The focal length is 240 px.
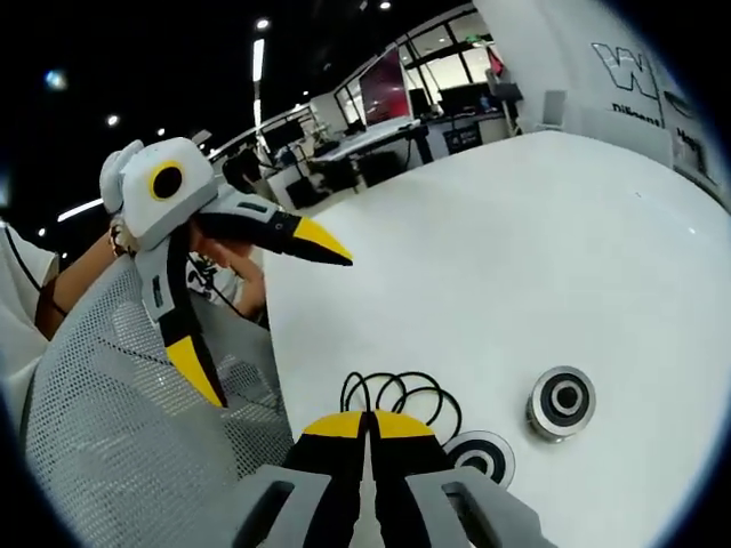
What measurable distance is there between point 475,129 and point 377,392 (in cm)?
232.4

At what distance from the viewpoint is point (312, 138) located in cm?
351.6

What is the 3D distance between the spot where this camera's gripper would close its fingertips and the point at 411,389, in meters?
0.034

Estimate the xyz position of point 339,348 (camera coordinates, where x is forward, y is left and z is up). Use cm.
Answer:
(19.8, 2.4, -4.8)

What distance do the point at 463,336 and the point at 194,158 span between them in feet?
0.770

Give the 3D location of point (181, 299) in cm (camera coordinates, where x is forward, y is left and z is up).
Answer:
(12.9, 12.8, -0.5)

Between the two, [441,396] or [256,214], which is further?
[256,214]

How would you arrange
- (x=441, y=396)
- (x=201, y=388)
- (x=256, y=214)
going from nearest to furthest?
(x=201, y=388)
(x=441, y=396)
(x=256, y=214)

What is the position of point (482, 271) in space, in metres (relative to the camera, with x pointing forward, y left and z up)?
(0.207, -0.106, 0.019)

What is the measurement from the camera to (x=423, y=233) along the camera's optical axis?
0.292 m

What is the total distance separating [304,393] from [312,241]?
0.116m

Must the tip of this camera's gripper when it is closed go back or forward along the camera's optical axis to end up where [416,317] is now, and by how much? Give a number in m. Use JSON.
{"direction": "forward", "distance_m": 0.069}

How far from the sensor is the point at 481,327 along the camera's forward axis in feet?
0.539

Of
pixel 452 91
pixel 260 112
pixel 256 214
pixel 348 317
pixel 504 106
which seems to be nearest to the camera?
pixel 256 214

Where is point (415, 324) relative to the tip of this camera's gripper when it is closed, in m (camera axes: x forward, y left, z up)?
(0.064, -0.033, 0.036)

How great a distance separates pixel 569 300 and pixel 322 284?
254mm

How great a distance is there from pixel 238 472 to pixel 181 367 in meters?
0.090

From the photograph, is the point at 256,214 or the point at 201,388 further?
the point at 256,214

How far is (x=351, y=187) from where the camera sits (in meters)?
3.371

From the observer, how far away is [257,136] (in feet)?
13.005

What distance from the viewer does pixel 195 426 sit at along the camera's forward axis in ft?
0.424

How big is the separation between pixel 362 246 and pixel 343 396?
0.209 m

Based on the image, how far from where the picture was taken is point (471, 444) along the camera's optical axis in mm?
95

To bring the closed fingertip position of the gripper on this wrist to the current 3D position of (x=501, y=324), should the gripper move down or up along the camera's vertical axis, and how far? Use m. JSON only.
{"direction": "up", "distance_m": 0.037}

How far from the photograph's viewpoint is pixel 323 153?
27.18 inches

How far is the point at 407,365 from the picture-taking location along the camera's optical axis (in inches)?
6.47
